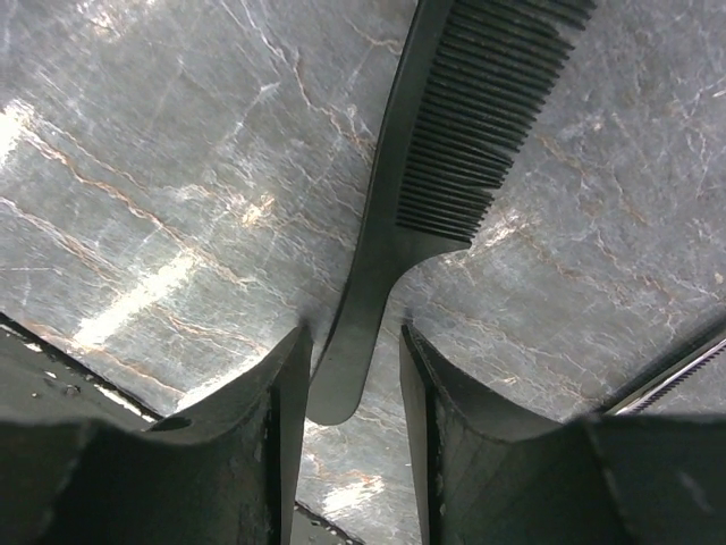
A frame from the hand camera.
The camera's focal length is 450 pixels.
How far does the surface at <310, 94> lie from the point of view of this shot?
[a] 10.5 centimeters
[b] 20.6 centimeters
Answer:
a
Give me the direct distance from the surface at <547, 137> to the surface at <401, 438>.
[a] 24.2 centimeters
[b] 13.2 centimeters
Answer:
b
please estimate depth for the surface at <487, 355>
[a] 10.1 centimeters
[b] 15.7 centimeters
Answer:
b
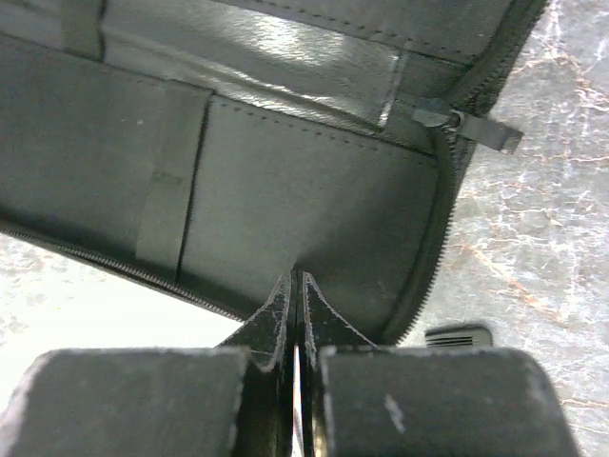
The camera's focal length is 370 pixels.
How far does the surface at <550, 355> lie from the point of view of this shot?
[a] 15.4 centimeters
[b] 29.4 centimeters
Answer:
a
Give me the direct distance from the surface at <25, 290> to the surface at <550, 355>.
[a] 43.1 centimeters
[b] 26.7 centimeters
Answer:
b
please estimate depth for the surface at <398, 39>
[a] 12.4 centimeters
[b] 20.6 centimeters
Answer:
a
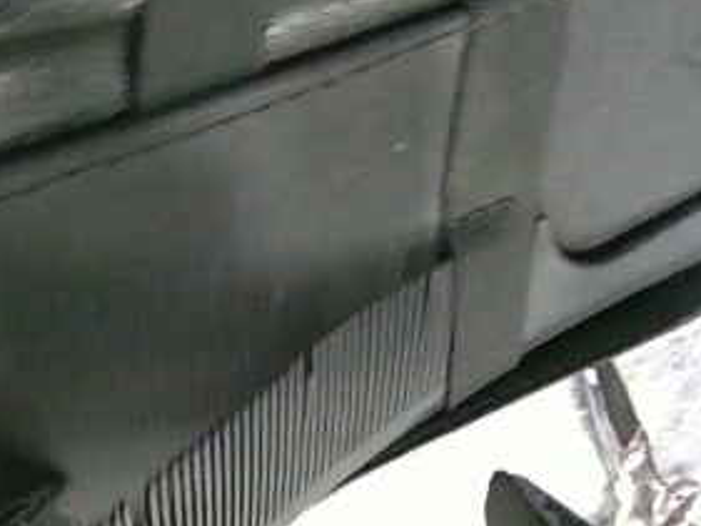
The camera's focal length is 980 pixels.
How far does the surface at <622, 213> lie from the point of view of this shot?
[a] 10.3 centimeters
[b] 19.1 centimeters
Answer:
b
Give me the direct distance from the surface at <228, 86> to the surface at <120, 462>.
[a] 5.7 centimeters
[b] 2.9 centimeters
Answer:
a
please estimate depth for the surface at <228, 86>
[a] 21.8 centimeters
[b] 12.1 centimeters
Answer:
b
